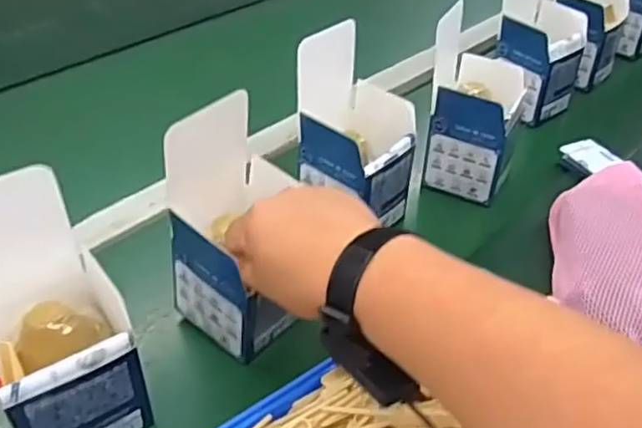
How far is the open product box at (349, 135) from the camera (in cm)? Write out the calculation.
Edges: (348, 19), (392, 225)
True size ≈ 19.9 cm
Apparent size = sqrt((392 - 348)^2 + (225 - 19)^2) = 211 px
Focal length ≈ 660 px
Distance = focal length * true size / apparent size = 660 * 19.9 / 211 = 62.2 cm
